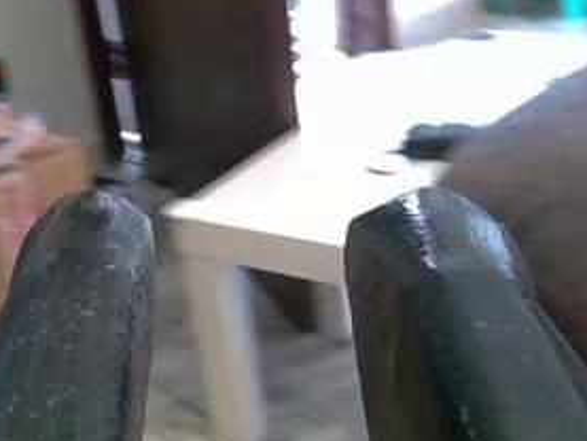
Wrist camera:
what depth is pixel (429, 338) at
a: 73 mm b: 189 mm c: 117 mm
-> a
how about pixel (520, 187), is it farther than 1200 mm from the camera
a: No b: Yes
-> a
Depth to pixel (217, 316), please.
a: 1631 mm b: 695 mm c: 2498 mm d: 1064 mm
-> d
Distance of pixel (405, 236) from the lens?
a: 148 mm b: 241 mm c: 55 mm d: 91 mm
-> d
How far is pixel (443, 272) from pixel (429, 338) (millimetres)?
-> 9 mm.
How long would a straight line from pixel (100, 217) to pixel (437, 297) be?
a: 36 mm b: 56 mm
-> a
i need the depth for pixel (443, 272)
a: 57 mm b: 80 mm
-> b
